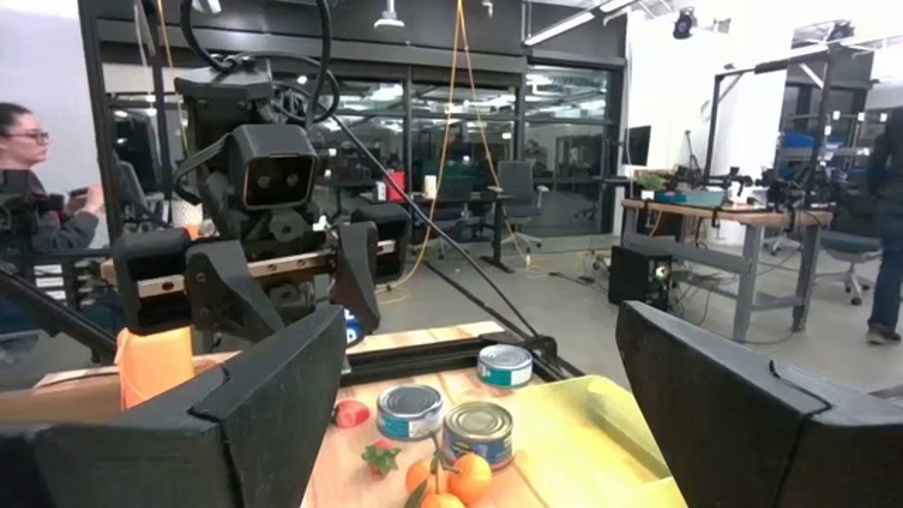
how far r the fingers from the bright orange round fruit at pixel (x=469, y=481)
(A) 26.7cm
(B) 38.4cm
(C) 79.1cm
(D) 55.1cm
(B) 38.4cm
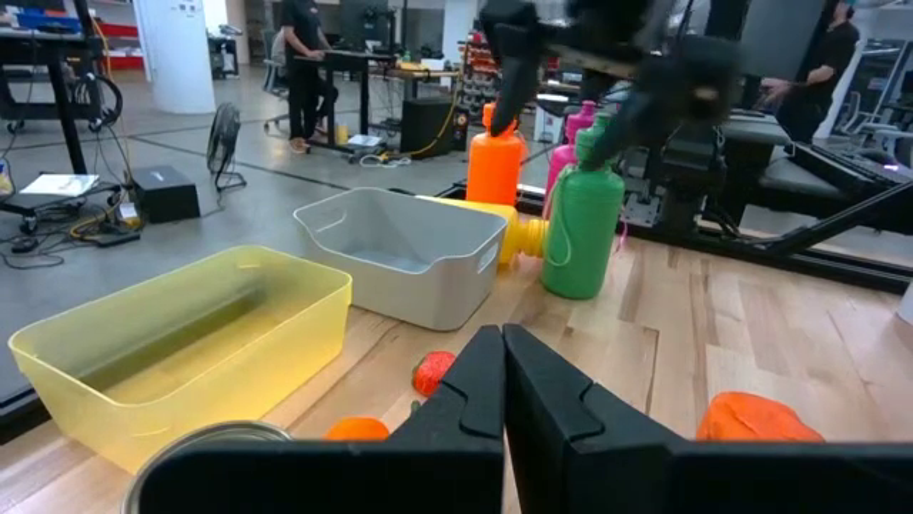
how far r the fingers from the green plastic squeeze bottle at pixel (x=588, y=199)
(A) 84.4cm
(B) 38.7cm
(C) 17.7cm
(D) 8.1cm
(B) 38.7cm
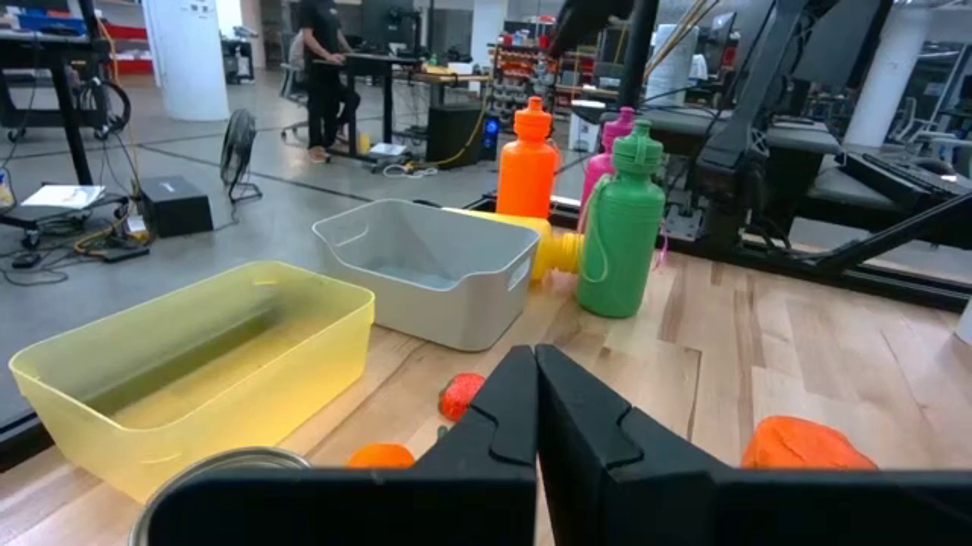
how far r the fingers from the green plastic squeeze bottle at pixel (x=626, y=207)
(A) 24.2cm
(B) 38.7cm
(B) 38.7cm
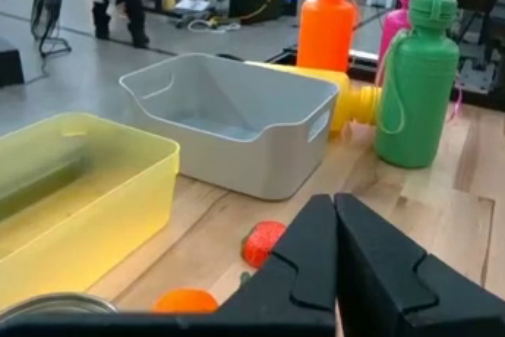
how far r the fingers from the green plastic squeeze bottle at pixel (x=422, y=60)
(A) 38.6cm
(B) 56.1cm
(A) 38.6cm
